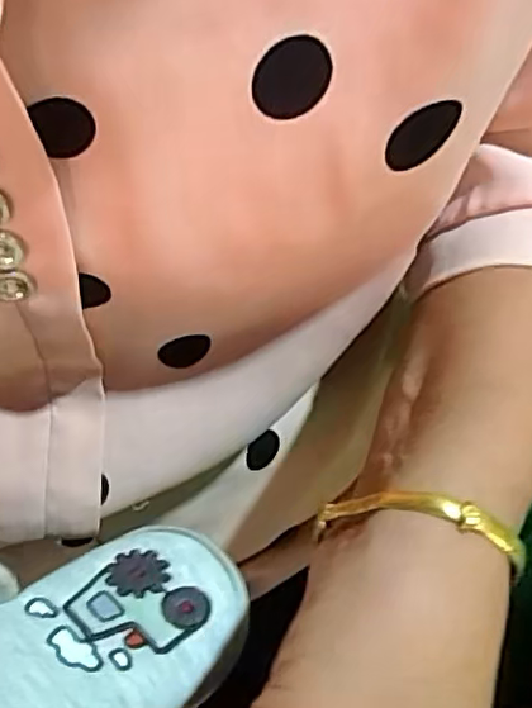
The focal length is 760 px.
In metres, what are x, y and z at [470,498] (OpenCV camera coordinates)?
(0.051, 0.037, 0.190)

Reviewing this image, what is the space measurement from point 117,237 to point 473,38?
9.2 cm

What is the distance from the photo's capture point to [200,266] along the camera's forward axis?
21.8 cm

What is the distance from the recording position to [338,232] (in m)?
0.213

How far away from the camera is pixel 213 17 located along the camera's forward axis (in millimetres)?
176

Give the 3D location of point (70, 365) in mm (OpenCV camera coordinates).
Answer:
(-65, 4, 249)

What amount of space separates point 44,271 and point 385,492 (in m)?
0.108

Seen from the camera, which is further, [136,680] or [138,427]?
[138,427]

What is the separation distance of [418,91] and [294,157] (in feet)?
0.099

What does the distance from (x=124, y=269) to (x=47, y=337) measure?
35mm

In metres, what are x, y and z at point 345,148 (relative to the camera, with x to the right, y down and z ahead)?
(0.018, -0.046, 0.197)

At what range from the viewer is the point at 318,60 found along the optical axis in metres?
0.188

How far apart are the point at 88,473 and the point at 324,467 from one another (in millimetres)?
116

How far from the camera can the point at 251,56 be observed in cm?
18.5

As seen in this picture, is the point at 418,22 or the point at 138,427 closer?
the point at 418,22

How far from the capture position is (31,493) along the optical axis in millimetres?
252

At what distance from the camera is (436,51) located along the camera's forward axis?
185 millimetres

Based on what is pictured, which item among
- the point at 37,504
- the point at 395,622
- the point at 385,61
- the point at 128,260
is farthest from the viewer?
the point at 37,504

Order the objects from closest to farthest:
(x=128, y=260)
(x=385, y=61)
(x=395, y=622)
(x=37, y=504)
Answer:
(x=395, y=622), (x=385, y=61), (x=128, y=260), (x=37, y=504)

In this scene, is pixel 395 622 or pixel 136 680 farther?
pixel 136 680

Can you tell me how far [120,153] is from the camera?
190 mm

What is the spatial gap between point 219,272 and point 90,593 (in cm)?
10.6

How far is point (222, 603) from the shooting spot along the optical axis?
0.754ft
